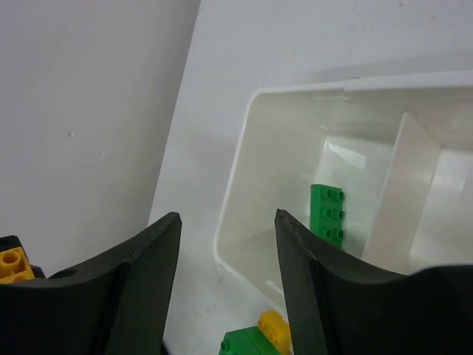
Which direction of camera yaw, left or right, would take the white three-compartment tray @ <388, 140> farther from the middle of the image?
Left
Suppose two grippers wait at opposite side edges of the image. Which one, left or right, has the longer reach to the white three-compartment tray @ <388, 140>?
Left
